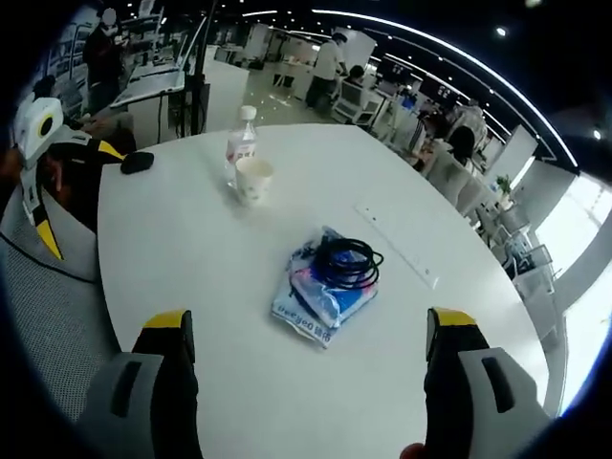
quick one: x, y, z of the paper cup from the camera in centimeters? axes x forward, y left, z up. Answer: 35.6, 10.3, 5.7
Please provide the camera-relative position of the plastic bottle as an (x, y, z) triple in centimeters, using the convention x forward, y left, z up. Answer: 33.3, 11.9, 15.9
